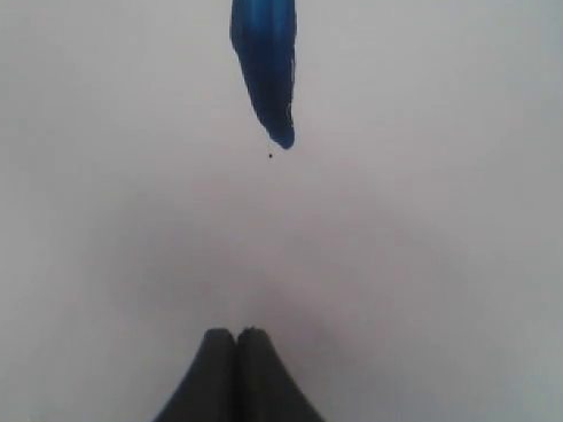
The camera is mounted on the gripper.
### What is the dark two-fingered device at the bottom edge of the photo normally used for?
Grasping and holding objects

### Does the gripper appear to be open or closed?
Closed

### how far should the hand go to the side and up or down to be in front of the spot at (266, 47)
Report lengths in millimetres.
10 right, 61 up

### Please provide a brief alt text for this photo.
Dark gripper and blue tapered object against a pale surface

